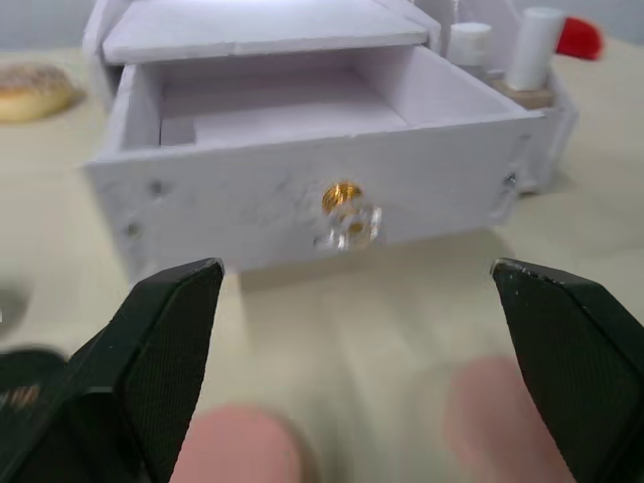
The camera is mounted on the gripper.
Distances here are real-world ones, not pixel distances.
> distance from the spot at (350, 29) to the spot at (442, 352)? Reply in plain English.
Roughly 17.8 cm in a straight line.
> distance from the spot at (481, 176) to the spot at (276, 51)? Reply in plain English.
Roughly 12.1 cm in a straight line.
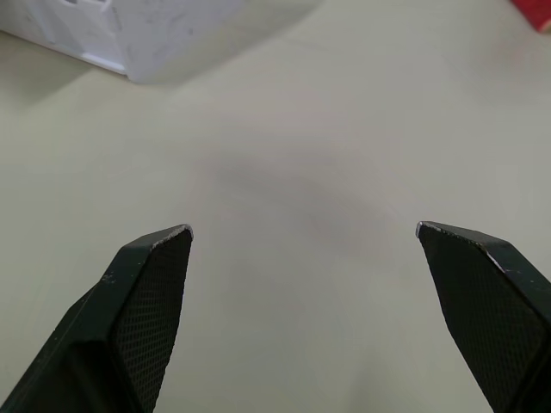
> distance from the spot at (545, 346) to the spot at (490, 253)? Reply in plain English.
Roughly 1.9 cm in a straight line.
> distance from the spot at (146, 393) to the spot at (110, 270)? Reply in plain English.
Roughly 2.6 cm in a straight line.
